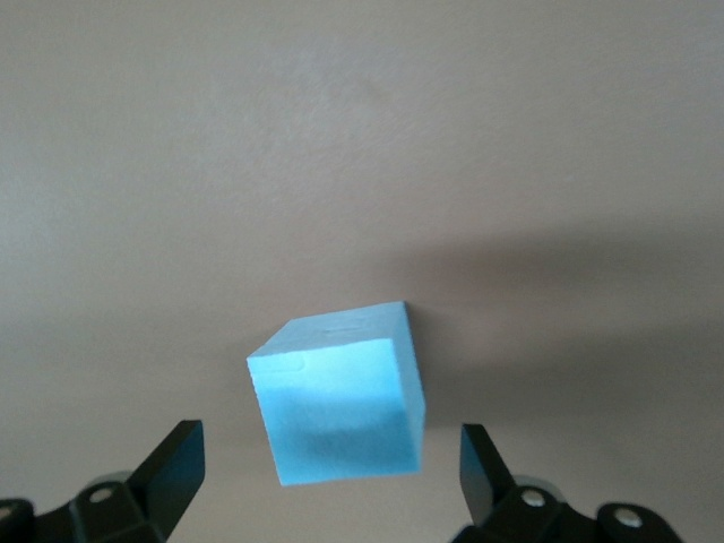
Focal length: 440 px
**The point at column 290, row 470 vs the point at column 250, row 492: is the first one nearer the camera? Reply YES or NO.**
YES.

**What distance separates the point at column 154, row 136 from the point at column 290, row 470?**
About 183 mm.

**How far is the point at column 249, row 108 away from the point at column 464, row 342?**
About 163 mm.

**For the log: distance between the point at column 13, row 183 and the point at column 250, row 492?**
About 228 mm.

